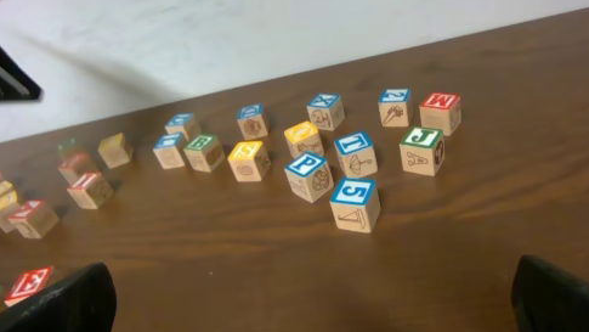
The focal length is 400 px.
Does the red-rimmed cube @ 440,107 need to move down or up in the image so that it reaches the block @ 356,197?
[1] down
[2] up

1

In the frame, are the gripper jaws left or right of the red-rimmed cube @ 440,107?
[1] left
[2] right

1

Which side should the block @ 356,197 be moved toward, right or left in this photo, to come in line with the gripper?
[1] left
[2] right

1

